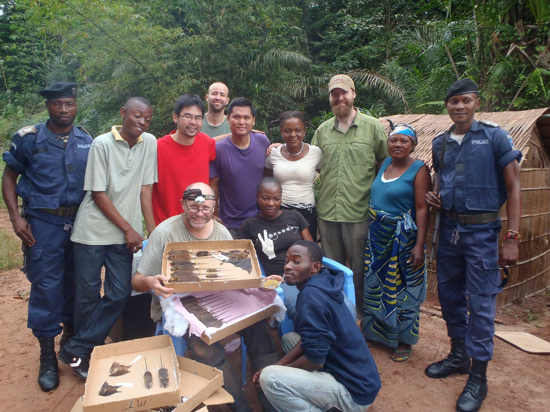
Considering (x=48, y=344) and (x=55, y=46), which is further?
(x=55, y=46)

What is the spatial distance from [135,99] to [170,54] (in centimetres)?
668

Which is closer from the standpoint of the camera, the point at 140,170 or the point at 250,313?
the point at 250,313

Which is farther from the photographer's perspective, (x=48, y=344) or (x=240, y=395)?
(x=48, y=344)

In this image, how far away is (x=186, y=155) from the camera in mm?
3455

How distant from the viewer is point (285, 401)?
2.34m

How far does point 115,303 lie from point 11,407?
99 cm

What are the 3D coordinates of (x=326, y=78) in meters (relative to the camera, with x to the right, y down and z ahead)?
(1.41, -3.47, 11.38)

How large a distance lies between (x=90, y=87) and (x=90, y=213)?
832 cm

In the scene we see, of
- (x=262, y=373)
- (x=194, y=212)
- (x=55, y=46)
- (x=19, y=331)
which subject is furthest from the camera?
(x=55, y=46)

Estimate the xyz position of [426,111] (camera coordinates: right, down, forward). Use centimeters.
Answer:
(296, -184, 814)

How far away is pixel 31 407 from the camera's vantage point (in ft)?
9.82

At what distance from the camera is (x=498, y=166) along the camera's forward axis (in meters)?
2.91

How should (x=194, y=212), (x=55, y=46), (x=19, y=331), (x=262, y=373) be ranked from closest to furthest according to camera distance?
(x=262, y=373)
(x=194, y=212)
(x=19, y=331)
(x=55, y=46)

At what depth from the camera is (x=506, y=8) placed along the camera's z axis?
19.1 feet

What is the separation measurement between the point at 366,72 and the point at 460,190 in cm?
815

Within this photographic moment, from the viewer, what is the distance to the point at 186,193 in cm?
284

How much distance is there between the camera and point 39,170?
311 centimetres

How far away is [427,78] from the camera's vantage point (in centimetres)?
850

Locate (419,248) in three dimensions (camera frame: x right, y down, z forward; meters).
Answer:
(1.13, 0.33, 3.25)

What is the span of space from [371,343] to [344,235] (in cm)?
100

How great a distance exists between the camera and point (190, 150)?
11.4 feet

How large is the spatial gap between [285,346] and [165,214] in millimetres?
1507
